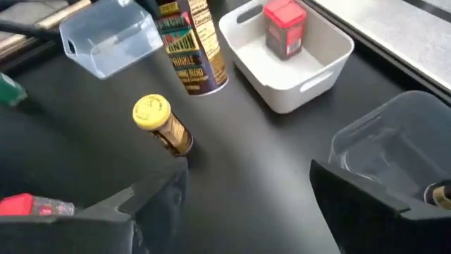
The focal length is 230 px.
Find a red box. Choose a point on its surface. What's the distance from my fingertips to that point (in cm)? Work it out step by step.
Where the fingertips would meet: at (251, 168), depth ≈ 10.9 cm
Red box: at (283, 27), depth ≈ 36.9 cm
Forward = object depth - fingertip depth = 36.9 - 10.9 = 26.0 cm
Right of the fingertips ≈ 7.8 cm
Down from the fingertips ≈ -18.3 cm
Distance = √(forward² + right² + down²) = √(26.0² + 7.8² + (-18.3)²) = 32.7 cm
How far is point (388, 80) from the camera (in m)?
0.384
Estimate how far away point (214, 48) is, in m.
0.214
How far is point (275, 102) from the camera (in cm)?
35.4
